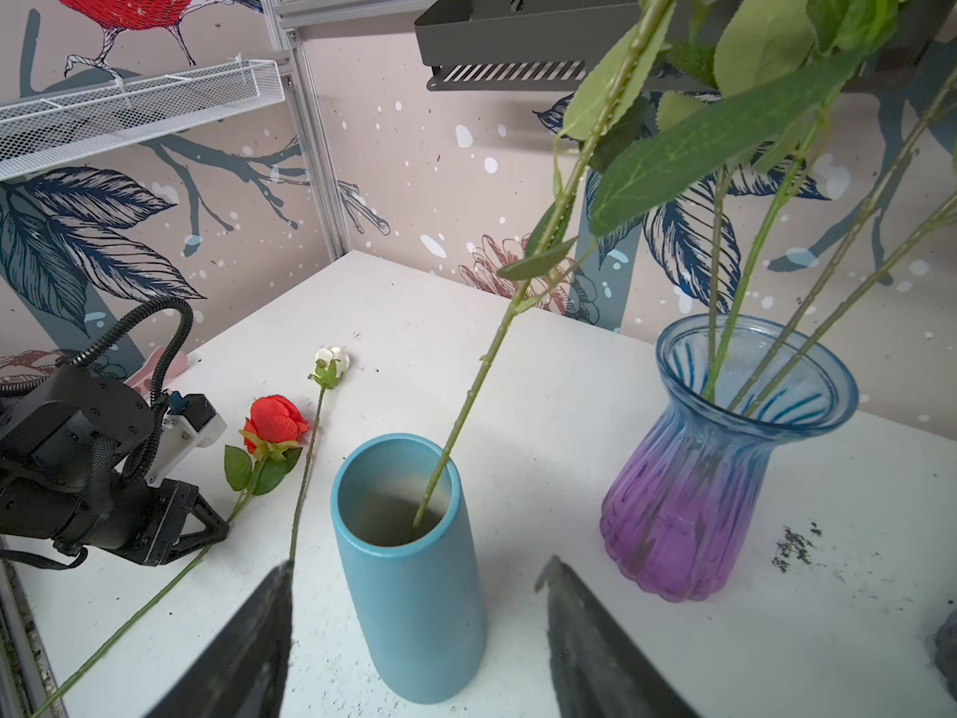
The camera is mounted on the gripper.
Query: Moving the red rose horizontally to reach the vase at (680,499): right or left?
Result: right
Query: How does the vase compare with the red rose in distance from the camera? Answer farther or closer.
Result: closer
